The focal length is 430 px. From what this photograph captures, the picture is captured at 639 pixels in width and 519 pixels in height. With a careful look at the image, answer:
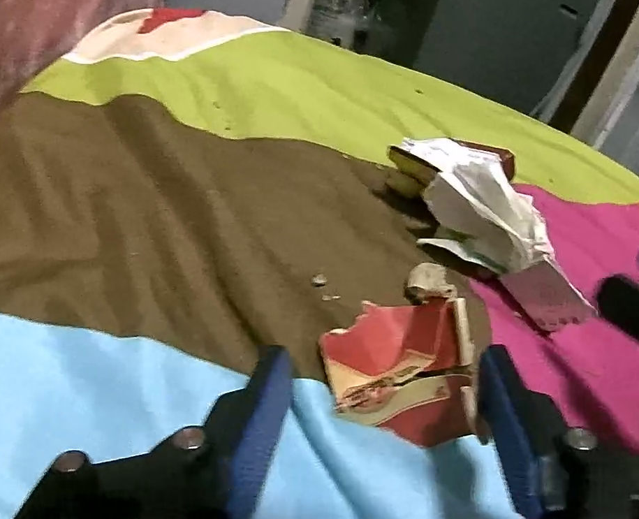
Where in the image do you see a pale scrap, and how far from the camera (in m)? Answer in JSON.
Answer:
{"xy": [429, 280], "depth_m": 0.167}

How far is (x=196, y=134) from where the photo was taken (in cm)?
21.7

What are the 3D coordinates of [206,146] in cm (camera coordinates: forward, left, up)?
(21.2, 6.0, 5.8)

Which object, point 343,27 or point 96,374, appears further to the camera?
point 343,27

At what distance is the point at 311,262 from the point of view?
0.172m

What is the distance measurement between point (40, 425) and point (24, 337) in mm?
29

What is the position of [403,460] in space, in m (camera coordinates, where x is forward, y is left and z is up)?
(0.114, -0.023, -0.059)

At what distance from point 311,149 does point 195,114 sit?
72mm

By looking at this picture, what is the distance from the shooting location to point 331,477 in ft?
0.373

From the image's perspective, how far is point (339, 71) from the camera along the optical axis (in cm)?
30.6

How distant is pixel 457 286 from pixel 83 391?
0.151m

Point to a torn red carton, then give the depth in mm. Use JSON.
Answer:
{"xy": [404, 383], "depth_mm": 128}

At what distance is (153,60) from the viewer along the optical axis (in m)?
0.259

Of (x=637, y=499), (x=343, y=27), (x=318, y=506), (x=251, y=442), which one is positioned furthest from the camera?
(x=343, y=27)

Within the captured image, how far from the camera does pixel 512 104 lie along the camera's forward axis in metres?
1.158

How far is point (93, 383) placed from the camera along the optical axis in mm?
112

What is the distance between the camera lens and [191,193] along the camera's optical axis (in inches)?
7.01

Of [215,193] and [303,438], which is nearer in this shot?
[303,438]

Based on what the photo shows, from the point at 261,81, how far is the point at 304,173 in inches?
3.80

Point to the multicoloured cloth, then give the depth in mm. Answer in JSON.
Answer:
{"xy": [65, 223], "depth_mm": 150}

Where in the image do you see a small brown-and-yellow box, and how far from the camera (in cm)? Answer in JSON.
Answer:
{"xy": [415, 167], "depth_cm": 19.8}
